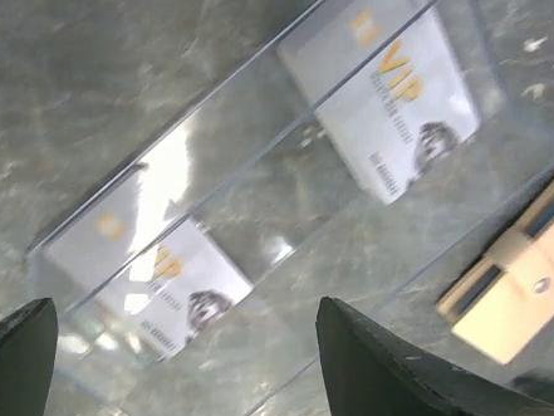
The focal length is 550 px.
1. Depth of the spot at (122, 174) from the viewer? Round it.
I'd say 22 cm.
2. At what distance from the camera does the spot at (533, 67) appear? Round it.
Around 30 cm.
3. Which one is deeper in the image, the spot at (323, 92) or the spot at (322, 272)?
The spot at (322, 272), I'd say.
4. Which one is closer up, the spot at (29, 377) or the spot at (76, 145)?
The spot at (29, 377) sits closer.
5. What is the distance between the camera and the spot at (372, 18)? Round it.
Estimated at 22 cm.
6. Distance between the spot at (76, 145) and the spot at (322, 272) please
Round it.
That's roughly 14 cm.
